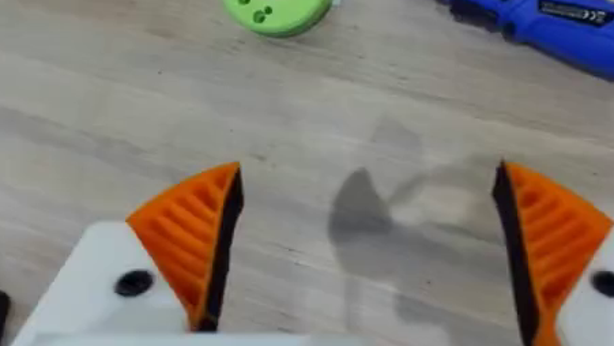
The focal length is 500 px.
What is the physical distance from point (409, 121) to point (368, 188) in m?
0.060

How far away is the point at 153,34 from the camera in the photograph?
0.425 m

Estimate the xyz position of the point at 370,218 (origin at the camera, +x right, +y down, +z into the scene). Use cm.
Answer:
(5.0, 3.5, 38.3)

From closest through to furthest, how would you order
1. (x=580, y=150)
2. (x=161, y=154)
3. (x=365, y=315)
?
(x=580, y=150) < (x=365, y=315) < (x=161, y=154)

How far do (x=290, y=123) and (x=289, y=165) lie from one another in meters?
0.034

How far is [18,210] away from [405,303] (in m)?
0.337

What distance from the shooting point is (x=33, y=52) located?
452 mm

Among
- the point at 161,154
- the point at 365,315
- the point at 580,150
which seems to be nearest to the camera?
the point at 580,150

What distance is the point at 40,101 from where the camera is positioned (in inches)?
17.76

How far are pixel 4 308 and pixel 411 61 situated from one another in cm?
39.6

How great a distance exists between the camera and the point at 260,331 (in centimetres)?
40.5

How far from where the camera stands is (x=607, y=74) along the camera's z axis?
31.6 cm

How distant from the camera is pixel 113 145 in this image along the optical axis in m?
0.435

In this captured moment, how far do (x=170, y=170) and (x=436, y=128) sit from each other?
0.217 metres

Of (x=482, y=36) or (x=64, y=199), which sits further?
(x=64, y=199)

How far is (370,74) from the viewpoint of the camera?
0.382m

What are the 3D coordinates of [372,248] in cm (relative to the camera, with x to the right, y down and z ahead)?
(5.1, 5.8, 38.3)

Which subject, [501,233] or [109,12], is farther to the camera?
[109,12]

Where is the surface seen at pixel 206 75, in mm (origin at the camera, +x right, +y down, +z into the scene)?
(-81, -80, 414)

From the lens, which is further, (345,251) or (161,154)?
(161,154)

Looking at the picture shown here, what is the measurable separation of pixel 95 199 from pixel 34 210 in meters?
0.058

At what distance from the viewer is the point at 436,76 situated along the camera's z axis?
1.213 feet

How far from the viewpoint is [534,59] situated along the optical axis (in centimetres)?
35.2
